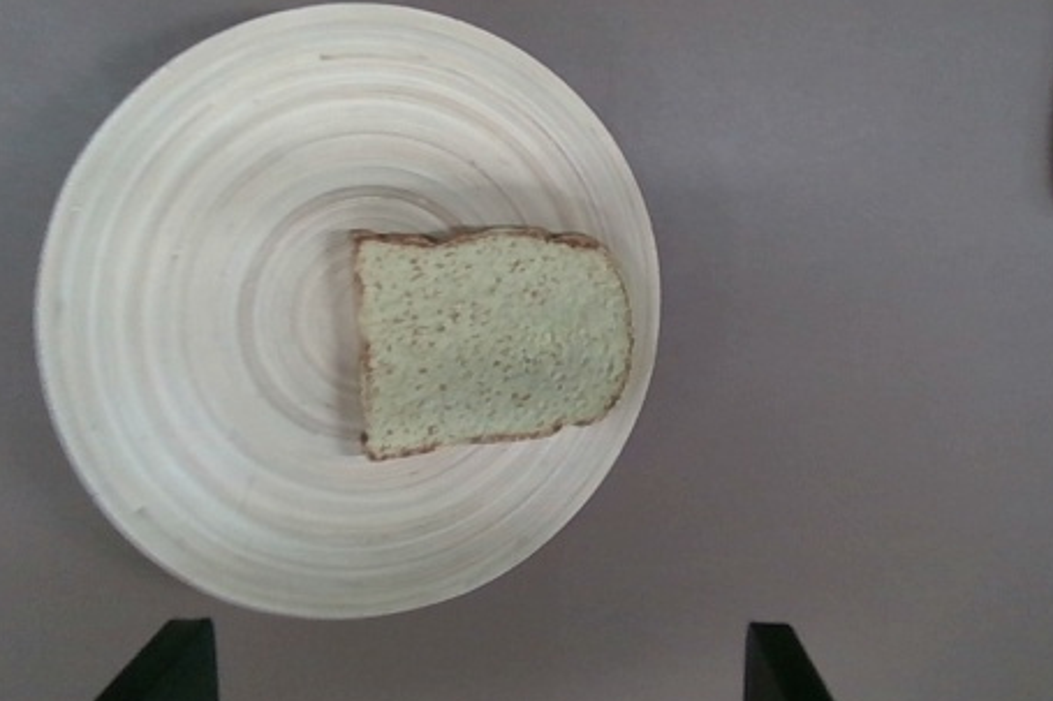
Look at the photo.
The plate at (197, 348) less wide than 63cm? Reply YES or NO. YES
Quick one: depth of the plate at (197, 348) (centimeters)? 42.5
